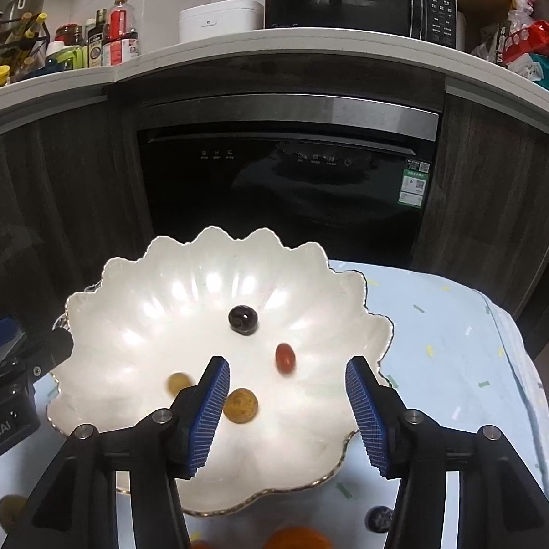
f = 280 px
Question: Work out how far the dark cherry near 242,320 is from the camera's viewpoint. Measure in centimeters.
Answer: about 26.3 centimeters

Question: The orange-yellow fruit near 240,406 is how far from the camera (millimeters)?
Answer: about 191 millimeters

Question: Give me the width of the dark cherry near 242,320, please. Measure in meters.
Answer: about 0.028 meters

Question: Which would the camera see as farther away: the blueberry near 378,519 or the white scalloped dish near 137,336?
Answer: the white scalloped dish

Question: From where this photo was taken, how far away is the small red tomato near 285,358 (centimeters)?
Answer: about 24.0 centimeters

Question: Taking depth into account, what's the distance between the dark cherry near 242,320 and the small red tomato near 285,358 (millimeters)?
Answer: about 57 millimeters

